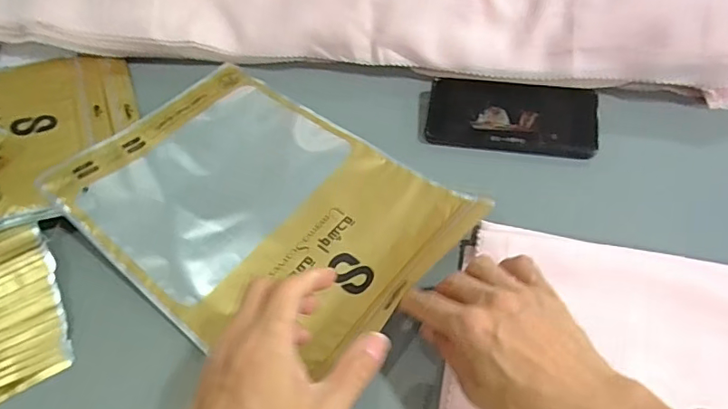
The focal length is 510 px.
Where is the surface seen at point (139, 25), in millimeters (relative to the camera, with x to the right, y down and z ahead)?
(-257, -205, 584)

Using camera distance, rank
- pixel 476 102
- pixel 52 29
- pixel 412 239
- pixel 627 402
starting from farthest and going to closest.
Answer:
1. pixel 52 29
2. pixel 476 102
3. pixel 412 239
4. pixel 627 402

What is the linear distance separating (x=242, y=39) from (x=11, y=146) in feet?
0.84

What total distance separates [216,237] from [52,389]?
220 mm

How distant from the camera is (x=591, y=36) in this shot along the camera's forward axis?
1.657 feet

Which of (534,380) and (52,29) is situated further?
(52,29)

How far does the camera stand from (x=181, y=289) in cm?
43.8

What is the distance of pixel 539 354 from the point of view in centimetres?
29.9

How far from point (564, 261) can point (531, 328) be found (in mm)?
122

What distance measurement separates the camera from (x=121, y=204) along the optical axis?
0.48m

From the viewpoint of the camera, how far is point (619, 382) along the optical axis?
11.29 inches

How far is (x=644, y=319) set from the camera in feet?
1.25

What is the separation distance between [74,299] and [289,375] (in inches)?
12.62

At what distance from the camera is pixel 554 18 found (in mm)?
522

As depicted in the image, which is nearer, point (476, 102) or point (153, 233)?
point (153, 233)

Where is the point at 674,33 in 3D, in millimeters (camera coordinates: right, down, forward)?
(299, -164, 491)

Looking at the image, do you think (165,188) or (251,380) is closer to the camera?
(251,380)

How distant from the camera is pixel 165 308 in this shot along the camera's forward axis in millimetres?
420

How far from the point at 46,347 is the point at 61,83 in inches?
12.45

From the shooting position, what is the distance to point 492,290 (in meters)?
0.33

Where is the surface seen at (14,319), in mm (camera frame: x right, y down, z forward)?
(-288, 95, 419)

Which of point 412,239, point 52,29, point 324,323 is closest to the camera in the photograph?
point 324,323

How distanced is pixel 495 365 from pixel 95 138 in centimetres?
44.9
